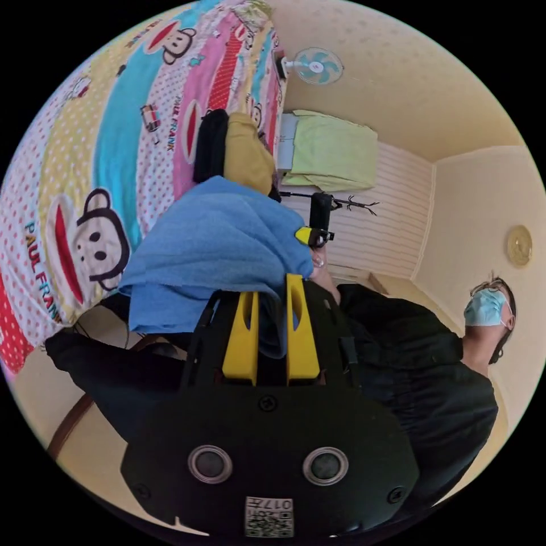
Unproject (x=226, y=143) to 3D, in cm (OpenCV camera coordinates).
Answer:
(-15.1, -42.2, 38.2)

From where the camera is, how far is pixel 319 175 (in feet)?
6.491

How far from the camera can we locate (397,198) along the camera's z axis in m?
2.086

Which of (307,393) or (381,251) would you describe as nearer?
(307,393)

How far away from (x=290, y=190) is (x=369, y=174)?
1.273 m

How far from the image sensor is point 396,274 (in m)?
2.719

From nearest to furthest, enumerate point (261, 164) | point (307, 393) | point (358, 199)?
point (307, 393) → point (261, 164) → point (358, 199)

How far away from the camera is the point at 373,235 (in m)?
2.501

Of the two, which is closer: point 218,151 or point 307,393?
point 307,393

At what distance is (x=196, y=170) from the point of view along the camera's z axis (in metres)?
0.407

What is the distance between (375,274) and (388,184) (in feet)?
5.559

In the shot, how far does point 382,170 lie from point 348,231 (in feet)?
4.126

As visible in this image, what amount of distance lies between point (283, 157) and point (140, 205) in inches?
88.25

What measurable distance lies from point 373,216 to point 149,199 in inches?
118.60

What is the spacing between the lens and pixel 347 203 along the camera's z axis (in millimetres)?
2273

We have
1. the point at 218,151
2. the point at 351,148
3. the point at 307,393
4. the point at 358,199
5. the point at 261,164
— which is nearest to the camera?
the point at 307,393

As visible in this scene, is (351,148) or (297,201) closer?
(351,148)

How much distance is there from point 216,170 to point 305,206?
2.326 meters

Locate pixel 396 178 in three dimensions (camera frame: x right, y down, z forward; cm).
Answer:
(208.5, -171.3, 193.6)

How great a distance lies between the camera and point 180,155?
0.340m

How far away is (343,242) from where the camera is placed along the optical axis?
268.6 centimetres

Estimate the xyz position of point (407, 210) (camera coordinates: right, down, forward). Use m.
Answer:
(2.373, -1.222, 2.120)

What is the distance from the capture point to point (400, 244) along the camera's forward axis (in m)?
2.438
